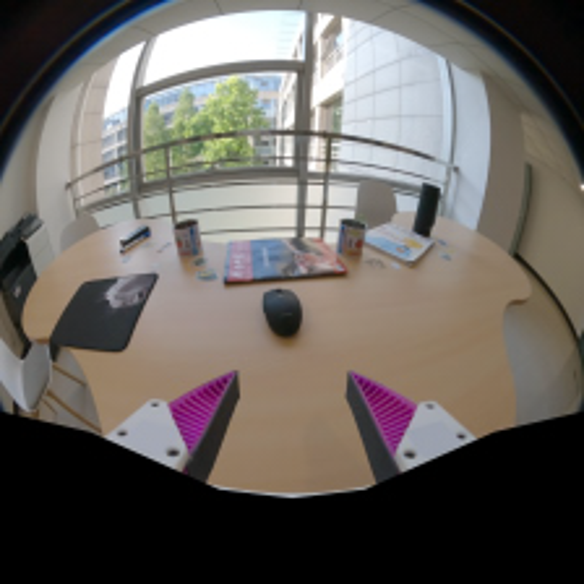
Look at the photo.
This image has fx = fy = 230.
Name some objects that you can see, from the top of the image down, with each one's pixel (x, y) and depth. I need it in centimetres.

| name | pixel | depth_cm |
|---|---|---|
| black cylindrical speaker | [428, 199] | 69.6 |
| white chair | [376, 202] | 143.5 |
| mug | [353, 233] | 55.0 |
| mug | [186, 233] | 52.5 |
| magazine | [408, 246] | 65.3 |
| magazine | [277, 256] | 56.1 |
| black computer mouse | [282, 311] | 35.5 |

